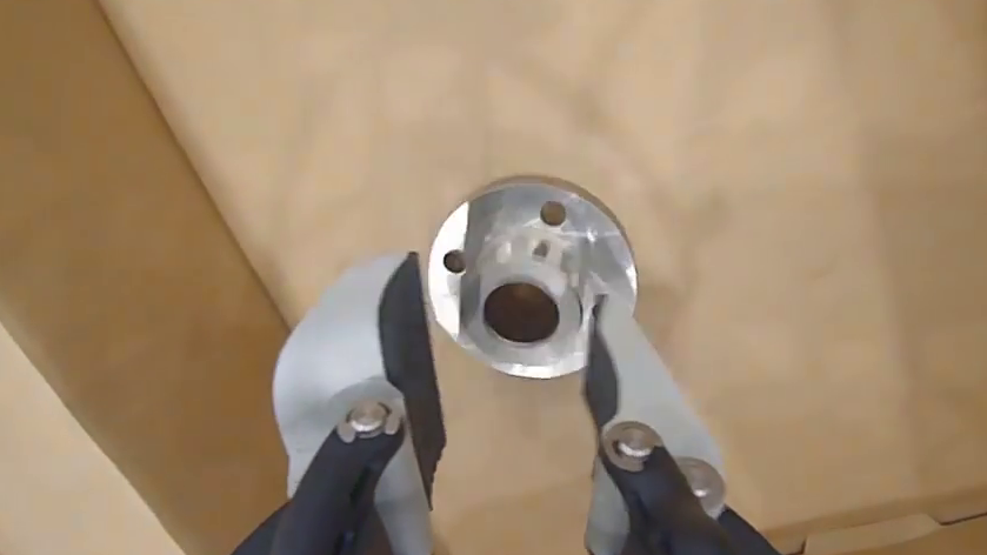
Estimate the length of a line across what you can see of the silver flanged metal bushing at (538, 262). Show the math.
Actual span ≈ 5.2 cm
Opposite edges: (467, 350), (593, 197)
Apparent span = √((593 − 467)² + (350 − 197)²) = 198 px
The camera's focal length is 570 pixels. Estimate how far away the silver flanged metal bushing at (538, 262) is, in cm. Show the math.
Distance = focal length × actual span / apparent span = 570 × 5.2 / 198 = 15.0 cm
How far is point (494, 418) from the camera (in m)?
0.174
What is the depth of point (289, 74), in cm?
14.0
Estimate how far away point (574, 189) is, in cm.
13.6
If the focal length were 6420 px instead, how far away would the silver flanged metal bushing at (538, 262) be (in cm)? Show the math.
Distance = focal length × actual span / apparent span = 6420 × 5.2 / 198 = 168.6 cm
